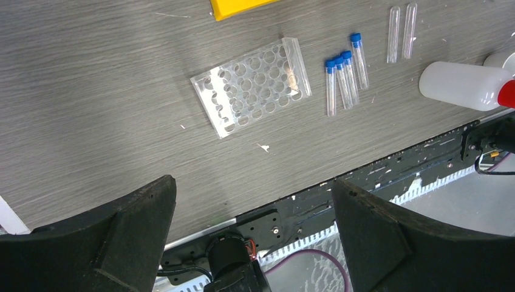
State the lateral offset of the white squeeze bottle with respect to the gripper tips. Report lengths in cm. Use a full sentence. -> With respect to the gripper tips, the lateral displacement of the white squeeze bottle is 30.1 centimetres right.
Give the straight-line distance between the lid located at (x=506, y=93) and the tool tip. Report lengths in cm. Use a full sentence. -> The lid located at (x=506, y=93) sits 37.8 centimetres from the gripper's fingertips.
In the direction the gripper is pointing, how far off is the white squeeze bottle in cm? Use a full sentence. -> The white squeeze bottle lies ahead of the gripper tips, along the gripper axis, by 20.7 centimetres.
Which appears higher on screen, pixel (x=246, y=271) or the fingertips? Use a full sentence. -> The fingertips are higher in the shot.
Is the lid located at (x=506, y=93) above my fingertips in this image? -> Yes.
